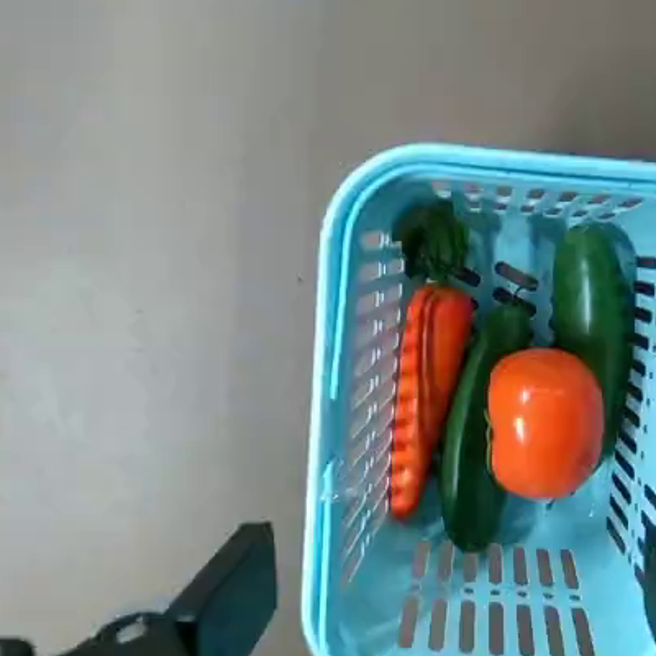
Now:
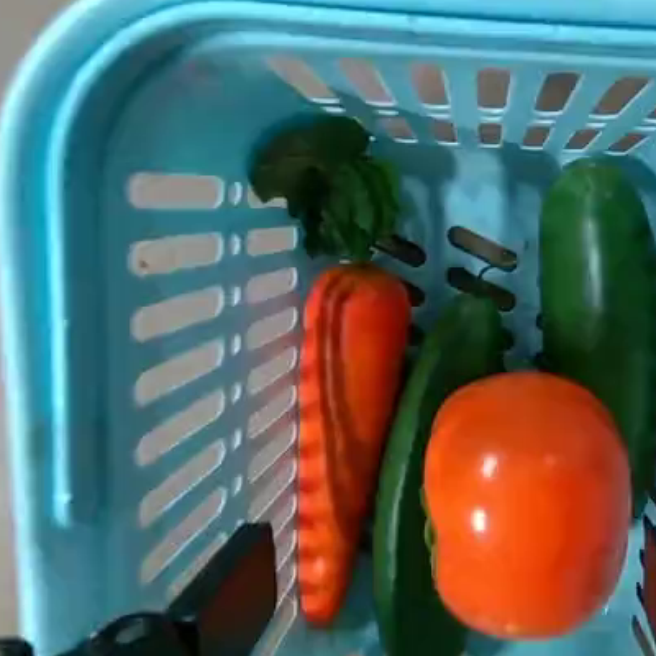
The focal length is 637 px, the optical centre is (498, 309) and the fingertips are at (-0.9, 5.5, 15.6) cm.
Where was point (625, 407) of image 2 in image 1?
[603, 373]
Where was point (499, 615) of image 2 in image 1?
[527, 478]
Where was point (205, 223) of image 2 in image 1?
[377, 256]
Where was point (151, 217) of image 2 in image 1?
[365, 253]
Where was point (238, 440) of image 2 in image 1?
[377, 382]
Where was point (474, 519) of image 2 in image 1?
[516, 423]
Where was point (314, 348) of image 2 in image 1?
[414, 333]
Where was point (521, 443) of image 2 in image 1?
[543, 383]
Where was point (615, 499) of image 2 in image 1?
[594, 415]
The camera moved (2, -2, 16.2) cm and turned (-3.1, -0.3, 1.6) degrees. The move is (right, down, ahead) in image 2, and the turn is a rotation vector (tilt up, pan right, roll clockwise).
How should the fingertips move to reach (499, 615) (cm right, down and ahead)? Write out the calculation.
Same point in image 1: (527, 478)
Lens distortion: small
Corrected for the turn = (527, 478) rotated by (3.1, 0.3, -1.6) degrees = (534, 441)
Disparity in y = 441 − 615 = -174 px
Pixels from centre = 441 − 309 = 132 px
Depth = (focal length × move down − pixels from centre × move ahead) ÷ disparity = (637 × (-2) − 132 × 16.2) ÷ (-174) = (-1274 − 2138.4) ÷ (-174) = -3412.4 ÷ (-174) = 19.6 cm
Right of the camera = (x − centre x) × depth ÷ focal length = (499 − 498) × 19.6 ÷ 637 = 0.0 cm
Down from the camera = (y − centre y) × depth ÷ focal length = (615 − 309) × 19.6 ÷ 637 = 9.4 cm
Offset = (right, down, depth) − fingertips = (0.0, 9.4, 19.6) − (-0.9, 5.5, 15.6) = (0.9, 3.9, 4.0) cm
Between the fingers? no
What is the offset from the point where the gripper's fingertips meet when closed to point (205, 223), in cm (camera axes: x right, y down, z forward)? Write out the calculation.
Same point in image 1: (377, 256)
Lens distortion: small
Corrected for the turn = (377, 256) rotated by (3.1, 0.3, -1.6) degrees = (378, 225)
Disparity in x = 378 − 205 = 173 px
Pixels from centre = 378 − 498 = -120 px
Depth = (focal length × move right − pixels from centre × move ahead) ÷ disparity = (637 × 2 − (-120) × 16.2) ÷ 173 = (1274 − (-1944)) ÷ 173 = 3218 ÷ 173 = 18.6 cm
Right of the camera = (x − centre x) × depth ÷ focal length = (205 − 498) × 18.6 ÷ 637 = -8.6 cm
Down from the camera = (y − centre y) × depth ÷ focal length = (223 − 309) × 18.6 ÷ 637 = -2.5 cm
Offset = (right, down, depth) − fingertips = (-8.6, -2.5, 18.6) − (-0.9, 5.5, 15.6) = (-7.7, -8.0, 3.0) cm
Between the fingers? no
